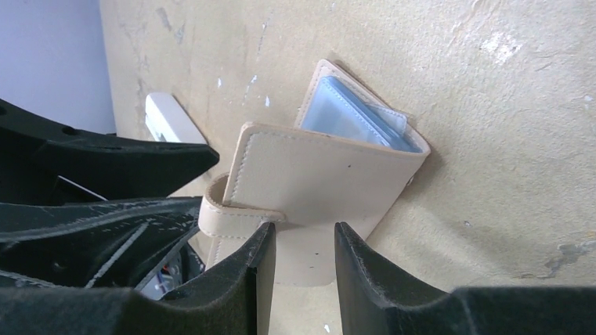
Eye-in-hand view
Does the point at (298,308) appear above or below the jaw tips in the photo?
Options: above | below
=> below
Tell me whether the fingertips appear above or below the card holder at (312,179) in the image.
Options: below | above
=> below
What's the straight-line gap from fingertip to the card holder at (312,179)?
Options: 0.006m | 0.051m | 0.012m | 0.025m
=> 0.025m
